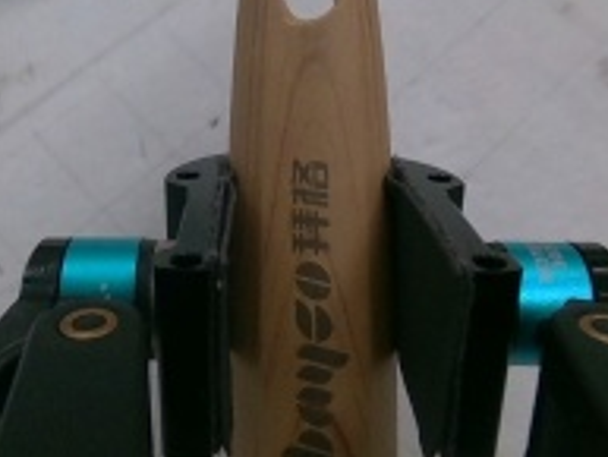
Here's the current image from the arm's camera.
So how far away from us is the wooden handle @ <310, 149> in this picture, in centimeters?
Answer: about 8.5 cm
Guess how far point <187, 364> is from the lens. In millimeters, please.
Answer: about 75 mm
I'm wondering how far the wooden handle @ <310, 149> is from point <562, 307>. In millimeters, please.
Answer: about 33 mm
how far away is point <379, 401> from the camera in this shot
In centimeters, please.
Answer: about 9.0 cm
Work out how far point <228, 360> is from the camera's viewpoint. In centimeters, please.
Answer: about 7.8 cm
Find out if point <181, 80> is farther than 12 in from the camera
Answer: nope
